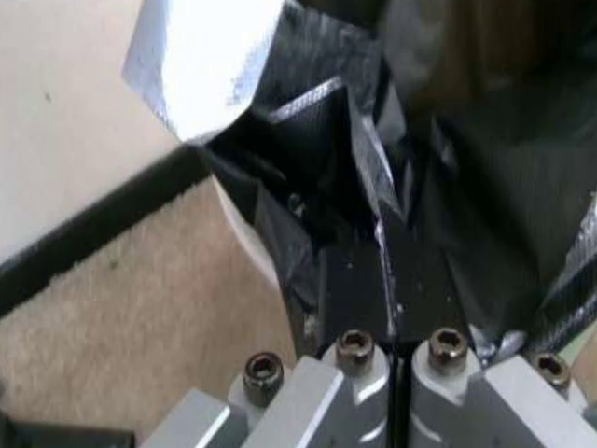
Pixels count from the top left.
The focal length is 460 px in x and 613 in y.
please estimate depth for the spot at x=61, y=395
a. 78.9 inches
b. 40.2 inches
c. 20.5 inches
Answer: c
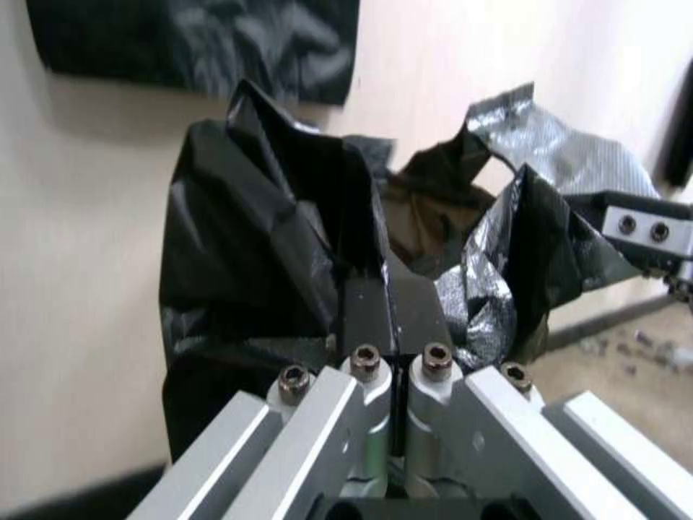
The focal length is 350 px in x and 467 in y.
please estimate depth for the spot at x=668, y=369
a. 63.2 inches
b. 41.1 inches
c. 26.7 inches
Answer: b
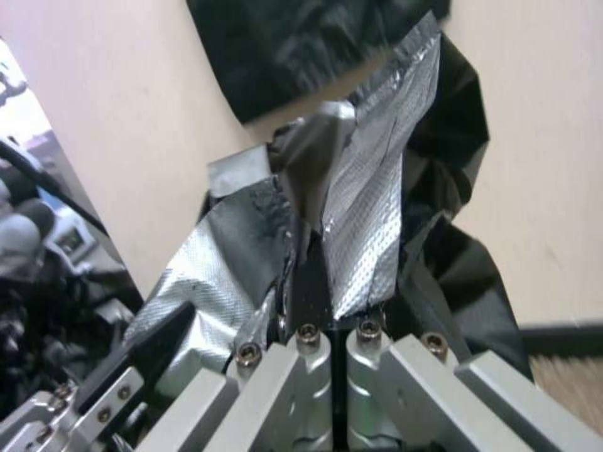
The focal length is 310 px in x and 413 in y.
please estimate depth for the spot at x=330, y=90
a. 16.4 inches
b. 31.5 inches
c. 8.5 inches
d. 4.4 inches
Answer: a
